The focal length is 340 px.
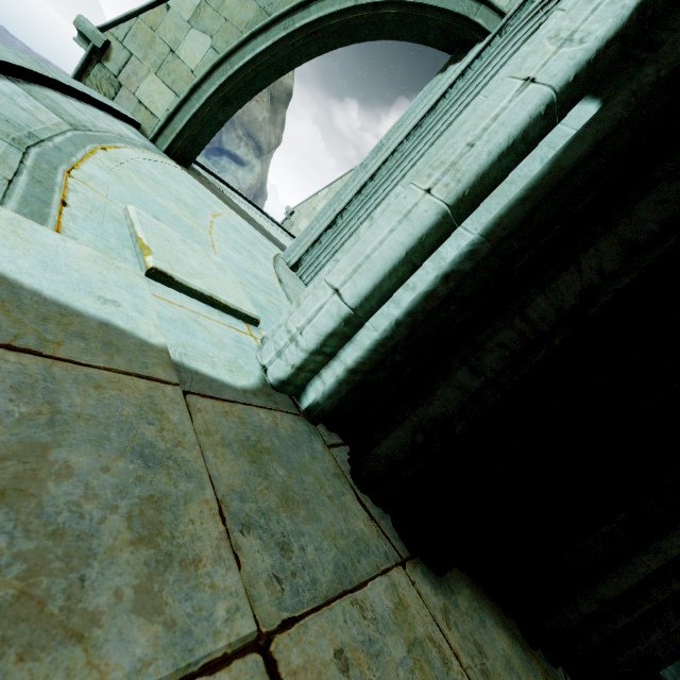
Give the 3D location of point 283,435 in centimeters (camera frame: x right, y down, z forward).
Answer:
(-26, 43, 154)

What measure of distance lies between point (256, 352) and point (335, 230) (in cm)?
373

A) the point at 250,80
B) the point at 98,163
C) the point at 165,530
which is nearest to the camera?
the point at 165,530

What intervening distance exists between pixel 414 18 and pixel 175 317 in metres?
5.67

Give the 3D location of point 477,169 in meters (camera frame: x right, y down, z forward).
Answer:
(0.63, -0.78, 1.55)

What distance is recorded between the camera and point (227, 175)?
42375 millimetres

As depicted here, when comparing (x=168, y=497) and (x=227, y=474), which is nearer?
(x=168, y=497)

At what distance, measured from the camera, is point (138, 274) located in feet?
5.40

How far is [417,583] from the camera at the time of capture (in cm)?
138

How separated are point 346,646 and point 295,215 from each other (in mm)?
11990

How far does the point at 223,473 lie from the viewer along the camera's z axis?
43.3 inches

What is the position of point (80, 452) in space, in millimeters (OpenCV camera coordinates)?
(-607, 262, 795)

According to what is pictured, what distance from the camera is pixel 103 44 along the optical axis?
4.77 metres

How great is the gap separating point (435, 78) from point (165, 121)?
13.3 ft

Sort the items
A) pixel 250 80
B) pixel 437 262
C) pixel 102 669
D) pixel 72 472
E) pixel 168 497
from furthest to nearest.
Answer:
1. pixel 250 80
2. pixel 437 262
3. pixel 168 497
4. pixel 72 472
5. pixel 102 669

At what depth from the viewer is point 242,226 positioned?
5.29 meters

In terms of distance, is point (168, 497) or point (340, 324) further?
point (340, 324)

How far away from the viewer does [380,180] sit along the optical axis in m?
5.11

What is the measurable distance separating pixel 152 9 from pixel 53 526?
6.75 metres

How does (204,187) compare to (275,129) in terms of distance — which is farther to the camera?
(275,129)

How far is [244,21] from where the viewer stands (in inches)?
187

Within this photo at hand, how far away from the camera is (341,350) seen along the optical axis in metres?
1.88

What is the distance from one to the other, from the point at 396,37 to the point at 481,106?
16.2 ft
